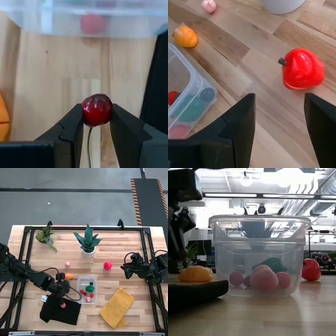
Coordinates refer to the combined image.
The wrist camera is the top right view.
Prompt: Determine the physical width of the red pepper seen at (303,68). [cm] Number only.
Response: 5.7

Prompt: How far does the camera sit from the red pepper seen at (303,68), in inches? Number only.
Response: 9.4

